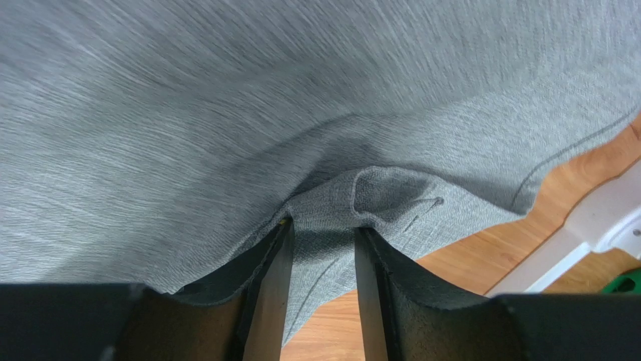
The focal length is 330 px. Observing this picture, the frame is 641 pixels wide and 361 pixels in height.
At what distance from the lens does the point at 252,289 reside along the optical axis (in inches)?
2.87

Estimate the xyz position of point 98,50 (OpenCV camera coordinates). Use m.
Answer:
(-0.060, -0.035, 0.086)

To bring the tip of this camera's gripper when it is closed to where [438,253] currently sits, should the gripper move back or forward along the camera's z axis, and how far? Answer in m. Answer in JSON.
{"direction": "forward", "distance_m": 0.071}

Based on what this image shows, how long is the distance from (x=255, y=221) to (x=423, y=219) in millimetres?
90

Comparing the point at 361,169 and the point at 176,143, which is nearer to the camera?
the point at 176,143

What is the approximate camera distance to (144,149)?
0.108 meters

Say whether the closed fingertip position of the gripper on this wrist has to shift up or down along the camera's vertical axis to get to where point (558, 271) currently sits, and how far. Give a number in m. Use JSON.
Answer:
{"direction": "down", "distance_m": 0.055}

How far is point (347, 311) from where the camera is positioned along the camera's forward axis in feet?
0.729

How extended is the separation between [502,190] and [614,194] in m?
0.119

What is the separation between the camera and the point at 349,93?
0.125m

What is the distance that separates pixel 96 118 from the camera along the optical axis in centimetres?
9.6

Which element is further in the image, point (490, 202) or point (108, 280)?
point (490, 202)

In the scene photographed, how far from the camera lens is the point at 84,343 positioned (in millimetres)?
30

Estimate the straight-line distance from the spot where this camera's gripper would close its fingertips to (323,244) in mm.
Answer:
18

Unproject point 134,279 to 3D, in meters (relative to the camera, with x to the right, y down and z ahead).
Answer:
(-0.082, 0.041, 0.139)

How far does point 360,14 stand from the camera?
106 millimetres

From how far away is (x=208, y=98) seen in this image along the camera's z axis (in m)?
0.110

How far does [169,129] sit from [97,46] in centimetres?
3.0

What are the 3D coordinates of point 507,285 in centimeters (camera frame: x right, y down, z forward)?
(16.3, 9.1, 29.0)

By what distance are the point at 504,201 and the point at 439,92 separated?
0.338ft

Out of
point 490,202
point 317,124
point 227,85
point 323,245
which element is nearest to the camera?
point 227,85

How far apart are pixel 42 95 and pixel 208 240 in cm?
7.6

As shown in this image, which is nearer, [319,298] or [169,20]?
[169,20]

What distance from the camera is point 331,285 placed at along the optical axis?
0.185m

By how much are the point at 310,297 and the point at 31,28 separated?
0.528 ft

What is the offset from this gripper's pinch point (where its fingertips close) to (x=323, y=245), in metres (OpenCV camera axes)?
(0.000, 0.012, 0.013)

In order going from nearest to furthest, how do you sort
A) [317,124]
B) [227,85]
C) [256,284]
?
[256,284]
[227,85]
[317,124]
